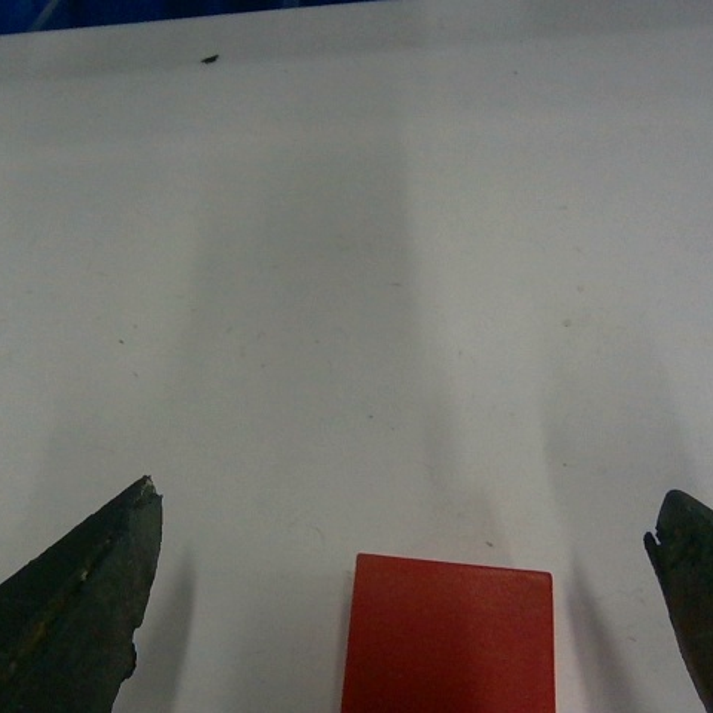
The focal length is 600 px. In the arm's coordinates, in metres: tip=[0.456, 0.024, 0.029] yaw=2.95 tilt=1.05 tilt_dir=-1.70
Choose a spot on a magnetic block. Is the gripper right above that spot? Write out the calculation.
Magnetic block: at (449, 630)
Going straight down, the gripper lands at: (412, 560)
Error right in the picture ≈ 0.006 m
Error up in the picture ≈ -0.018 m
Picture right, in the arm's axes = (cos(yaw), sin(yaw)) = (cos(2.95), sin(2.95)) = (-0.982, 0.190)
Picture up, in the arm's axes = (-sin(yaw), cos(yaw)) = (-0.190, -0.982)
Move = error right · picture right + error up · picture up = 0.006 · (-0.982, 0.190) + (-0.018) · (-0.190, -0.982) = (-0.002, 0.019) m
Target = tip + move = (0.456, 0.024) + (-0.002, 0.019) = (0.454, 0.043) m
Length of the move = √((-0.002)² + 0.019²) = 0.019 m
Lined up (within 0.02 m)? 0.019 < 0.02, so yes
